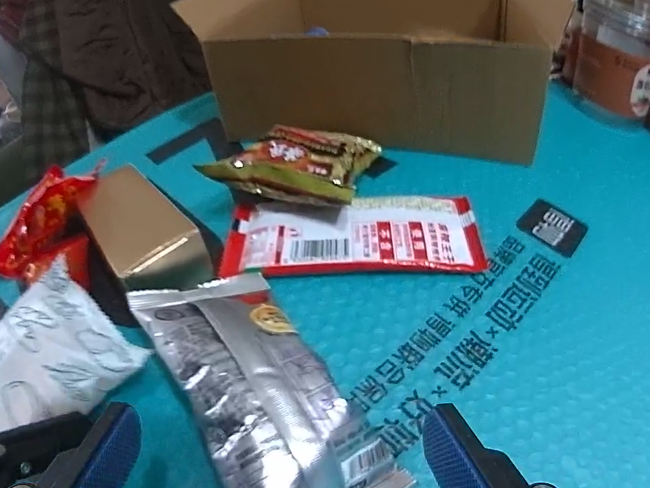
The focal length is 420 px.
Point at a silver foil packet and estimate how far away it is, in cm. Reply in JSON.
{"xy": [304, 469], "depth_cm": 12.4}
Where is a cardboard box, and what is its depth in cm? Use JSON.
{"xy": [152, 247], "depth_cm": 18.9}
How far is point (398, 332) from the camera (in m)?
0.184
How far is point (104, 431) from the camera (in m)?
0.097
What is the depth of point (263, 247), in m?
0.218
